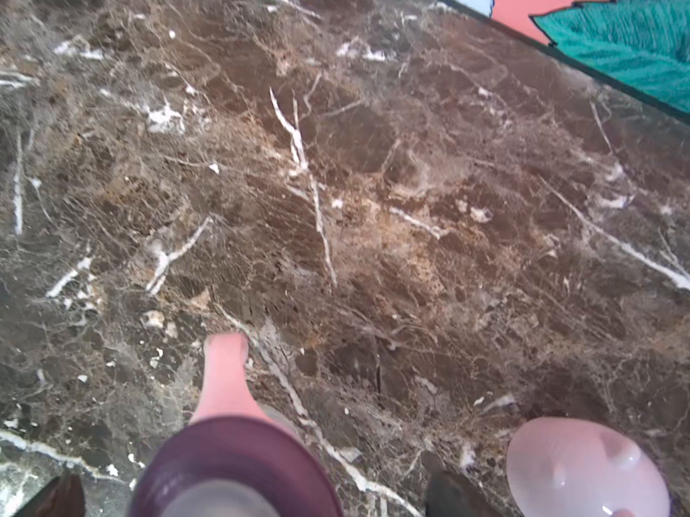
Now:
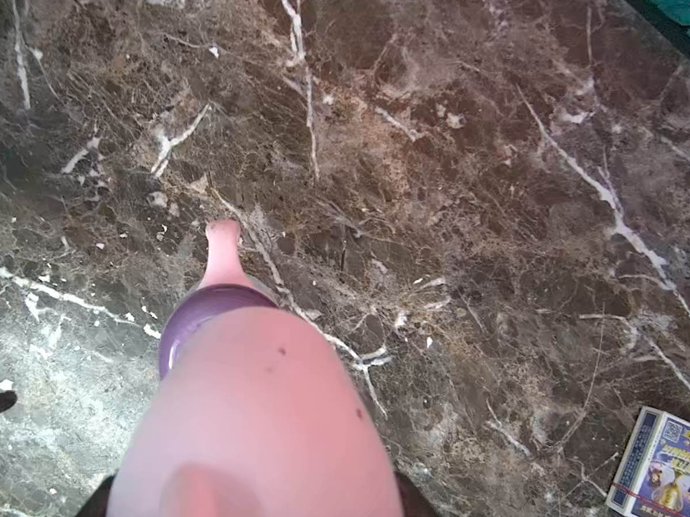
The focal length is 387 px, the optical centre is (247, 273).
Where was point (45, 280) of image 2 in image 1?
[12, 426]
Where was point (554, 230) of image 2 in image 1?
[633, 326]
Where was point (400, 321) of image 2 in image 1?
[468, 458]
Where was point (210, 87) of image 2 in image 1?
[211, 200]
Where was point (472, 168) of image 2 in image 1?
[513, 262]
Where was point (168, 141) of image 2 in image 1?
[165, 255]
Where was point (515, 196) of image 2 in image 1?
[572, 289]
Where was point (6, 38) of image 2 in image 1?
[6, 170]
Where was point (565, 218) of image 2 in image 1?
[641, 311]
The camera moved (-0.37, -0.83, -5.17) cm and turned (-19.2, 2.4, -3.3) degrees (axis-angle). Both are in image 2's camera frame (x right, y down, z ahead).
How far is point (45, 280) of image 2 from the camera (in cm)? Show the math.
Match in image 1: (12, 426)
Lens distortion: small, but non-square pixels can throw off triangulation
Depth ≈ 31.4 cm
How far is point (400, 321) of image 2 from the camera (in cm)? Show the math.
Match in image 1: (468, 458)
Lens distortion: small, but non-square pixels can throw off triangulation
Depth ≈ 32.9 cm
